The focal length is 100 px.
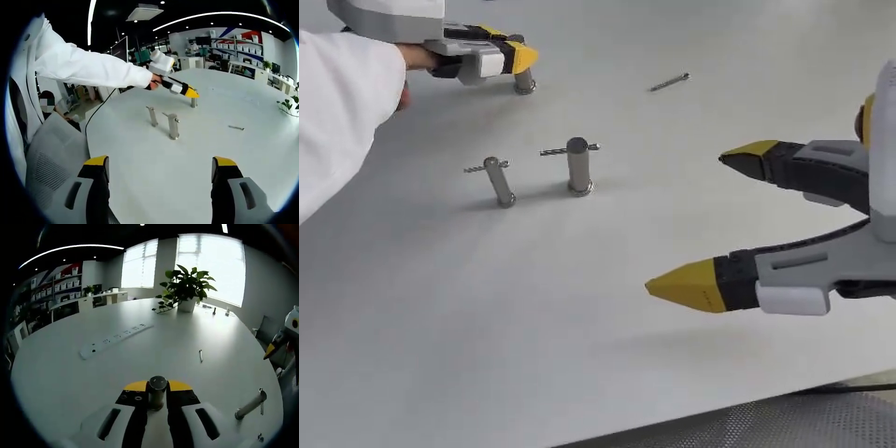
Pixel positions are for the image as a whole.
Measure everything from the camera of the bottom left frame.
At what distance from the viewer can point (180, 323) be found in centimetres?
46.3

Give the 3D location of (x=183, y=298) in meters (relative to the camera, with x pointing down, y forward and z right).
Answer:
(-0.240, 0.550, 0.170)

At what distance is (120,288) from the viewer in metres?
3.518

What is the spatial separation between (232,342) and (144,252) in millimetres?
3582

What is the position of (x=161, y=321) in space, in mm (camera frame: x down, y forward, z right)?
(-79, 463, 27)

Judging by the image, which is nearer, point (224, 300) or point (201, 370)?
point (201, 370)

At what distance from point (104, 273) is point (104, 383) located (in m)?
5.659

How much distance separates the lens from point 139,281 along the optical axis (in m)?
2.958

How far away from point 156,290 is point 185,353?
2.754m

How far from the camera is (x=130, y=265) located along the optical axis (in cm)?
291.7

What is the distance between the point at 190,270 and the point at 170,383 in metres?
2.574

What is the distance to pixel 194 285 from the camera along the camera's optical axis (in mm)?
589

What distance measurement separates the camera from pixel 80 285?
9.743ft

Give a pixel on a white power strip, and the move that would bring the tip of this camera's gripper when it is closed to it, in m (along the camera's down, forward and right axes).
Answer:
[114, 337], offset (-0.061, 0.187, -0.139)

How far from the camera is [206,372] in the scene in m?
0.195

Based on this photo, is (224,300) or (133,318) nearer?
(133,318)

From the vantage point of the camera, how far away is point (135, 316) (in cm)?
50.0

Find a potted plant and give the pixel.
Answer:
(186, 287)

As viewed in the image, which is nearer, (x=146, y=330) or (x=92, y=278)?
(x=146, y=330)
